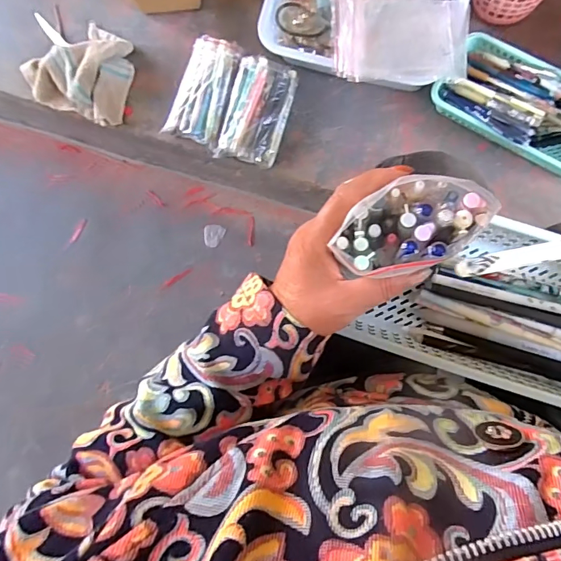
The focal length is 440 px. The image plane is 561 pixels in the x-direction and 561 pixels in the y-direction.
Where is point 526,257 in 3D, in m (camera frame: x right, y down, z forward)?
(0.109, -0.010, 0.187)

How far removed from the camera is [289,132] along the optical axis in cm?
70.1

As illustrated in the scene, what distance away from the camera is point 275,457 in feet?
0.70

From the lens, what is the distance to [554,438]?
211 mm

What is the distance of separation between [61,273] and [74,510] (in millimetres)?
784

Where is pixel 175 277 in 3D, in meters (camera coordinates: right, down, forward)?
(-0.210, -0.006, 0.898)

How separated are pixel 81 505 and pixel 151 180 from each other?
2.576 ft

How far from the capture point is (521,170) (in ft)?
2.10

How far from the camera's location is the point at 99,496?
23.0 centimetres

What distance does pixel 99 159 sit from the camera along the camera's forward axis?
940 mm

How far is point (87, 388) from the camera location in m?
0.91

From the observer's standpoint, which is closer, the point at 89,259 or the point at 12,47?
the point at 12,47

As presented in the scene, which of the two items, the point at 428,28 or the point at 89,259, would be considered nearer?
the point at 428,28

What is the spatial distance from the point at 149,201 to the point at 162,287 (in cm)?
17.8

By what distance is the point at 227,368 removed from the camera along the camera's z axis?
0.30 m

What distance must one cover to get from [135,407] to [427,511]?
0.668 ft

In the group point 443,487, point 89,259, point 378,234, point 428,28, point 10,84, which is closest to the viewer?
point 443,487

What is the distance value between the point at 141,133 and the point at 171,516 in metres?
0.67

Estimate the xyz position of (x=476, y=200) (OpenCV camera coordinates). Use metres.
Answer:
(0.111, -0.046, 0.241)

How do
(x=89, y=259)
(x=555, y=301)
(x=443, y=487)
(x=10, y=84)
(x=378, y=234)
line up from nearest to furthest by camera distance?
(x=443, y=487) < (x=378, y=234) < (x=555, y=301) < (x=10, y=84) < (x=89, y=259)

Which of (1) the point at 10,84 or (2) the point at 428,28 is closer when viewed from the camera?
(2) the point at 428,28

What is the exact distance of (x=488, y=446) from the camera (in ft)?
0.71

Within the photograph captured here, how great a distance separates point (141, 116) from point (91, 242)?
30.8 cm
